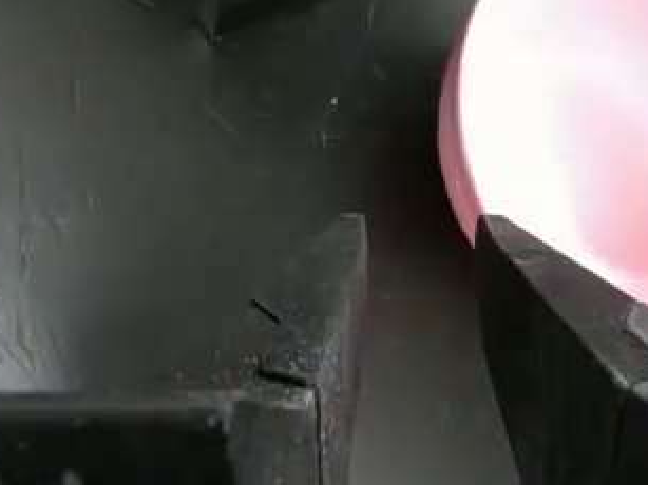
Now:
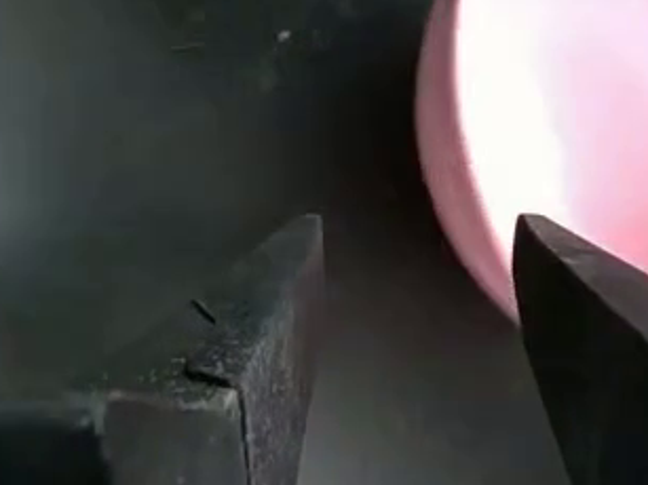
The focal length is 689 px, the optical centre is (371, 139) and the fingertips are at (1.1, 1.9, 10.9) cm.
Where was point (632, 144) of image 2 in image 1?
[623, 164]
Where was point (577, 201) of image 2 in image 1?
[581, 213]
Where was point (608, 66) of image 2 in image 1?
[598, 104]
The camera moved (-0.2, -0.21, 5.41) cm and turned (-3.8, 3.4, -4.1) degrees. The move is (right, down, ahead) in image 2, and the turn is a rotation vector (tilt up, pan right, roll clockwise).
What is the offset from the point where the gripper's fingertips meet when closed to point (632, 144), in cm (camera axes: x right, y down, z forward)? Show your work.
Same point in image 1: (623, 164)
Lens distortion: small
Corrected for the turn = (623, 164) rotated by (3.8, -3.4, 4.1) degrees = (577, 134)
Parallax in x = 577 - 632 = -55 px
Pixels from centre = 577 - 371 = 206 px
Depth = (focal length × move right - pixels from centre × move ahead) / parallax = (689 × (-0.2) - 206 × 5.41) / (-55) = (-137.8 - 1114.46) / (-55) = -1252.26 / (-55) = 22.8 cm
Right of the camera = (x - centre x) × depth / focal length = (632 - 371) × 22.8 / 689 = 8.6 cm
Down from the camera = (y - centre y) × depth / focal length = (144 - 139) × 22.8 / 689 = 0.2 cm
Offset = (right, down, depth) - fingertips = (8.6, 0.2, 22.8) - (1.1, 1.9, 10.9) = (7.5, -1.7, 11.9) cm
Between the fingers? no
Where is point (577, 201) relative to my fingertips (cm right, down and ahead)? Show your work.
Same point in image 1: (581, 213)
Lens distortion: small
Corrected for the turn = (581, 213) rotated by (3.8, -3.4, 4.1) degrees = (532, 179)
Parallax in x = 532 - 577 = -45 px
Pixels from centre = 532 - 371 = 161 px
Depth = (focal length × move right - pixels from centre × move ahead) / parallax = (689 × (-0.2) - 161 × 5.41) / (-45) = (-137.8 - 871.01) / (-45) = -1008.81 / (-45) = 22.4 cm
Right of the camera = (x - centre x) × depth / focal length = (577 - 371) × 22.4 / 689 = 6.7 cm
Down from the camera = (y - centre y) × depth / focal length = (201 - 139) × 22.4 / 689 = 2.0 cm
Offset = (right, down, depth) - fingertips = (6.7, 2.0, 22.4) - (1.1, 1.9, 10.9) = (5.6, 0.1, 11.5) cm
Between the fingers? no
